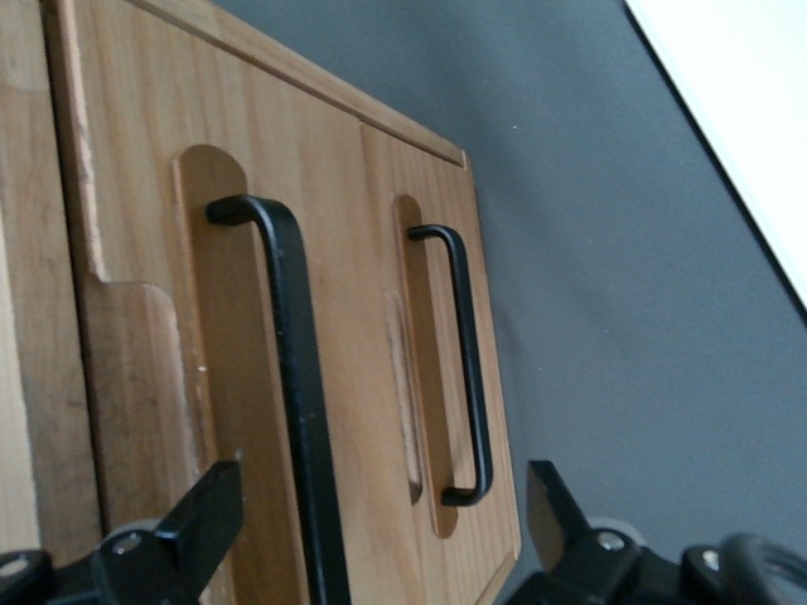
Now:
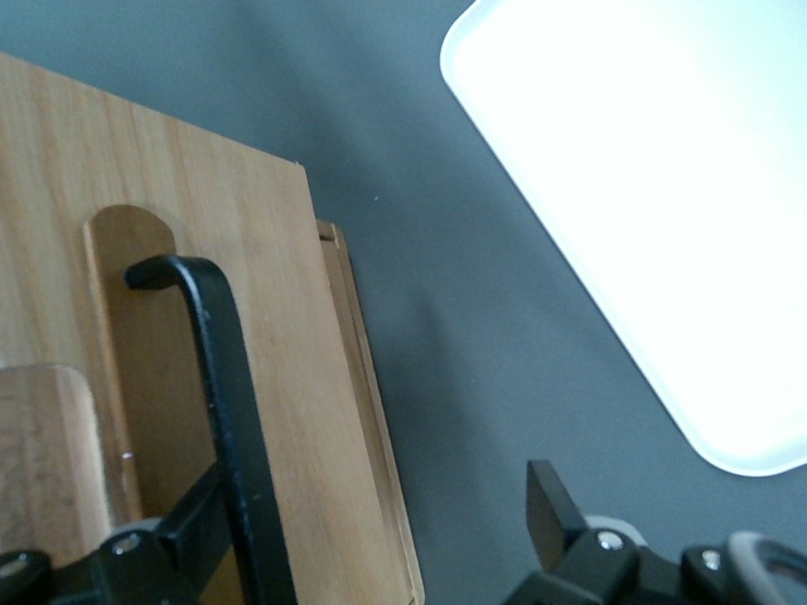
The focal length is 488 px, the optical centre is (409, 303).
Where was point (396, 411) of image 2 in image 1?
[510, 354]
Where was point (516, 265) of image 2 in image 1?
[674, 210]
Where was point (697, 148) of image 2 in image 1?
out of view
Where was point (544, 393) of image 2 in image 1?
[686, 350]
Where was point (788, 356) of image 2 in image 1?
out of view
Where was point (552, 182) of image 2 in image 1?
[736, 119]
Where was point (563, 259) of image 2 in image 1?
[733, 207]
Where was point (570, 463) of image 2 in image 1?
[705, 424]
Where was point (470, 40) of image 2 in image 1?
out of view
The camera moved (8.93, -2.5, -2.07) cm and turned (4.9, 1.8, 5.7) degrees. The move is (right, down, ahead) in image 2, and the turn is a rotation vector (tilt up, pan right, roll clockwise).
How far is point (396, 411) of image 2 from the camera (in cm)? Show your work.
Same point in image 1: (510, 354)
Lens distortion: small
Without the rotation = (510, 354) rotated by (-4.9, -1.8, -5.7) degrees = (502, 387)
Shift in x = 502 - 396 = 106 px
Pixels from centre = 502 - 409 = 93 px
Depth = (focal length * move right - pixels from centre * move ahead) / shift = (488 * 8.93 - 93 * (-2.07)) / 106 = (4357.84 - (-192.51)) / 106 = 4550.35 / 106 = 42.9 cm
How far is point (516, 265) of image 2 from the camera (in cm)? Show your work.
Same point in image 1: (674, 210)
Lens distortion: small
Without the rotation = (674, 210) rotated by (-4.9, -1.8, -5.7) degrees = (643, 230)
Shift in x = 643 - 516 = 127 px
Pixels from centre = 643 - 409 = 234 px
Depth = (focal length * move right - pixels from centre * move ahead) / shift = (488 * 8.93 - 234 * (-2.07)) / 127 = (4357.84 - (-484.38)) / 127 = 4842.22 / 127 = 38.1 cm
